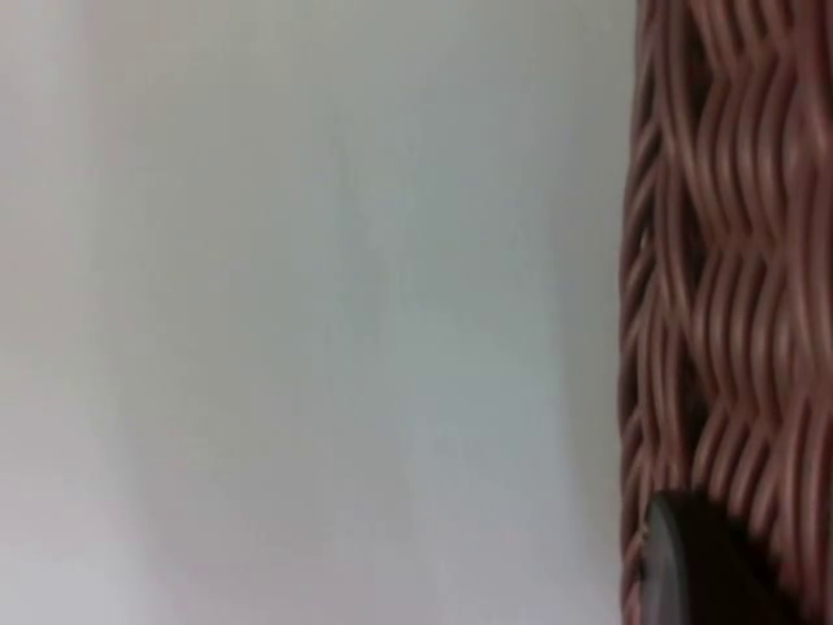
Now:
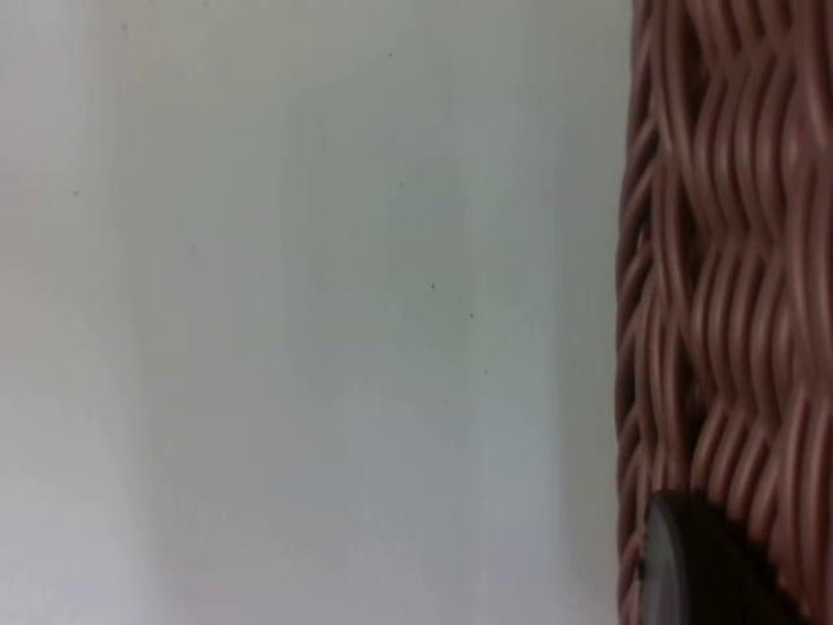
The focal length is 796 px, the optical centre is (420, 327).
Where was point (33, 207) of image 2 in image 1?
[95, 483]
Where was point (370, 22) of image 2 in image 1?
[356, 264]
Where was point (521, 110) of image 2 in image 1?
[500, 306]
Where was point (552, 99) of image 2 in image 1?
[528, 291]
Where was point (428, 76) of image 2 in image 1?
[413, 297]
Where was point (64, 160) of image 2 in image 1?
[116, 439]
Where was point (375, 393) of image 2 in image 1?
[404, 578]
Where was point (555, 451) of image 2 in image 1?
[579, 598]
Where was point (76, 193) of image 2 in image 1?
[128, 463]
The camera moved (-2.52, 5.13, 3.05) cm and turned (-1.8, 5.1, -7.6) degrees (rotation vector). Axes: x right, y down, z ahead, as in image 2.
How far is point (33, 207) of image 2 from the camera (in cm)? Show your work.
In image 1: (95, 483)
Lens distortion: small
Corrected for the turn = (95, 483) rotated by (1.8, -5.1, 7.6) degrees = (-6, 413)
Shift in y = 413 − 207 = 206 px
Pixels from centre = 413 − 327 = 86 px
Depth = (focal length × move down − pixels from centre × move ahead) ÷ shift = (796 × 5.13 − 86 × 3.05) ÷ 206 = (4083.48 − 262.3) ÷ 206 = 3821.18 ÷ 206 = 18.5 cm
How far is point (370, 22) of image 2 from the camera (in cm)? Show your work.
In image 1: (356, 264)
Lens distortion: small
Corrected for the turn = (356, 264) rotated by (1.8, -5.1, 7.6) degrees = (295, 225)
Shift in y = 225 − 22 = 203 px
Pixels from centre = 225 − 327 = -102 px
Depth = (focal length × move down − pixels from centre × move ahead) ÷ shift = (796 × 5.13 − (-102) × 3.05) ÷ 203 = (4083.48 − (-311.1)) ÷ 203 = 4394.58 ÷ 203 = 21.6 cm
